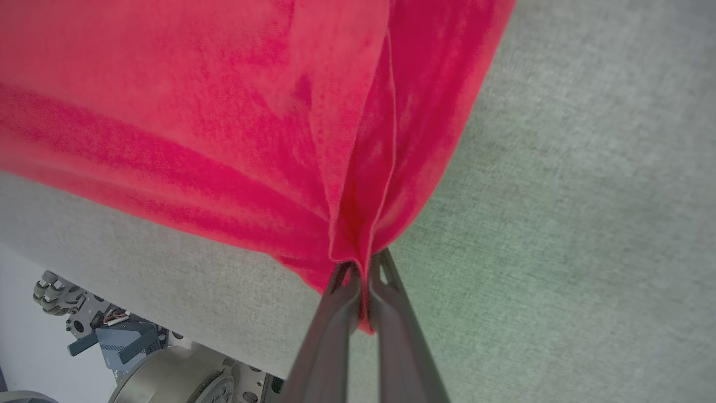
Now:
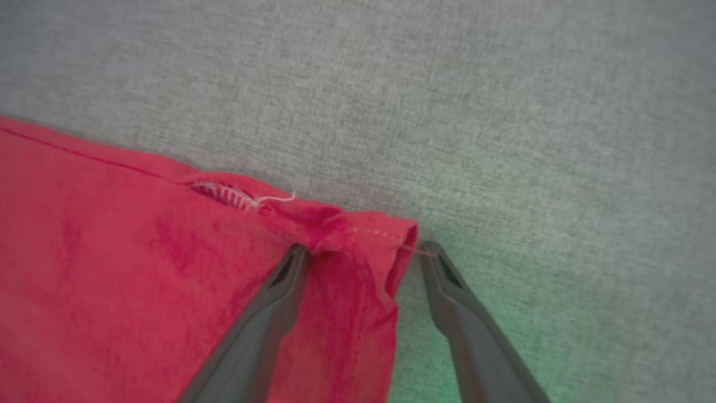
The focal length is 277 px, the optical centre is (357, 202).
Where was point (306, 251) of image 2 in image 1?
moved
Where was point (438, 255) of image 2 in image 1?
moved
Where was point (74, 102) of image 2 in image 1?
out of view
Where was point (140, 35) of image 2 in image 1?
out of view
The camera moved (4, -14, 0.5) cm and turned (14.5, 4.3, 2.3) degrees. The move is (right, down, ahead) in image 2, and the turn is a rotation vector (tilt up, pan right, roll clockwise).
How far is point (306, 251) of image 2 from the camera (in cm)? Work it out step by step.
Match in image 1: it moved, so can't triangulate
Depth by eye ≈ 9.2 cm
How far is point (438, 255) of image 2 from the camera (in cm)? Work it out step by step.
Match in image 1: it moved, so can't triangulate
Depth by eye ≈ 8.7 cm
